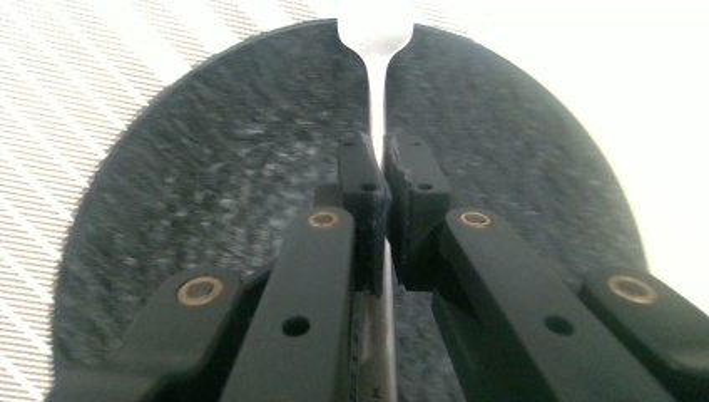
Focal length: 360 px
From where the picture was taken, the point at column 432, row 191 is about 8.2 cm away.
From where the picture was taken, the point at column 176, row 144 is about 12.6 cm away.
From where the picture was taken, the point at column 604, row 170 is about 14.2 cm away.
From where the picture was taken, the point at column 134, row 272 is about 12.5 cm away.
From where the picture was taken, the point at column 412, row 250 is about 8.6 cm away.
From where the picture was taken, the point at column 622, row 273 is about 6.5 cm away.
From the lens, the point at column 24, row 381 is about 13.2 cm away.
The straight-line distance between the point at column 134, row 272 and the point at column 176, row 144 is 4.7 cm.
